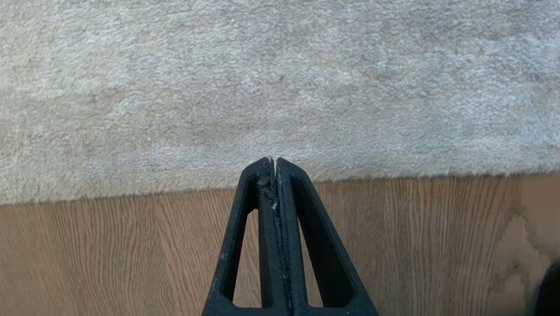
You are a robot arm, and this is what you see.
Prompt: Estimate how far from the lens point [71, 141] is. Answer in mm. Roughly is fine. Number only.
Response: 441

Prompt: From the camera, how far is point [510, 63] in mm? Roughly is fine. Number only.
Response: 434

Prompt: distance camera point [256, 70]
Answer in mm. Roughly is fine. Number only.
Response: 427

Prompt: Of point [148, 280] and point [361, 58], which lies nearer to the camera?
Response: point [361, 58]

